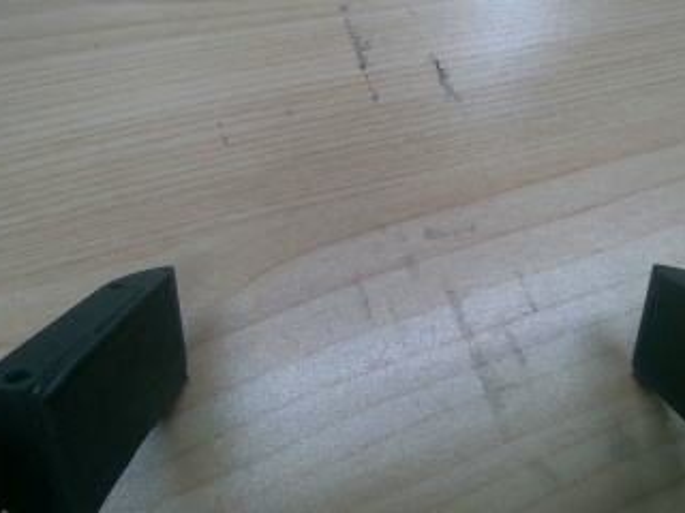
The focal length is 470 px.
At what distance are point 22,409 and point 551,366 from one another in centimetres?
9.1

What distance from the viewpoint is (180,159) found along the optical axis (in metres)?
0.123

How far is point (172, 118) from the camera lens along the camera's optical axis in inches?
5.10

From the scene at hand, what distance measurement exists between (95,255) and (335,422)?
0.226 feet

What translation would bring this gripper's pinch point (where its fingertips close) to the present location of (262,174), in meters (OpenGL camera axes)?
(-0.035, 0.029, -0.007)

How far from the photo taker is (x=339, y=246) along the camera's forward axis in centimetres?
11.0

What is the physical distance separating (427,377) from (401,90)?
0.080 m

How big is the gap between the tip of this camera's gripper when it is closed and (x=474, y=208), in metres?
0.027

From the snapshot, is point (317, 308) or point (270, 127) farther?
point (270, 127)

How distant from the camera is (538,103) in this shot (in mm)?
127

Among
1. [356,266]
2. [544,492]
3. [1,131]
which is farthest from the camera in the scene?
[1,131]

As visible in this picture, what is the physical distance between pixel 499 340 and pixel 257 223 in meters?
0.062

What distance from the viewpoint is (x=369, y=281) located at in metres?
0.106

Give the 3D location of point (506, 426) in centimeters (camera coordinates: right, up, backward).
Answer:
(3.3, -3.4, -9.1)

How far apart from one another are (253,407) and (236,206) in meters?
0.049

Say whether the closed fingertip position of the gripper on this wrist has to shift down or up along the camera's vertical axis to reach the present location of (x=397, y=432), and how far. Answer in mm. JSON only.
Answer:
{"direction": "down", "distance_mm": 28}

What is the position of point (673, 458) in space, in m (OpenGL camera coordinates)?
(0.064, -0.039, -0.087)

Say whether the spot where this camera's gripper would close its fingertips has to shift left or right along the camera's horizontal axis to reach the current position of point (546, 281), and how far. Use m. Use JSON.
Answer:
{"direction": "right", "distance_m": 0.033}

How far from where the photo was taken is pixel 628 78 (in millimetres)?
130

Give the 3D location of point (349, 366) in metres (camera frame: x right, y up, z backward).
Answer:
(0.002, -0.023, -0.098)

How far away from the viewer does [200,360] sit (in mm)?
100

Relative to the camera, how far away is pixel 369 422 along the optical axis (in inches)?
3.65

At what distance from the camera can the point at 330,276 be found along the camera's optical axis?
10.7cm

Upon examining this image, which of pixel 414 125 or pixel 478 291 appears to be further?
pixel 414 125

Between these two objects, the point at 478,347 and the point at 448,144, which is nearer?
the point at 478,347

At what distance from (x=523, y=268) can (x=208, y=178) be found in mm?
81

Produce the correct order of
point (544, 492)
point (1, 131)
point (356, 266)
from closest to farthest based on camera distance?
point (544, 492) < point (356, 266) < point (1, 131)
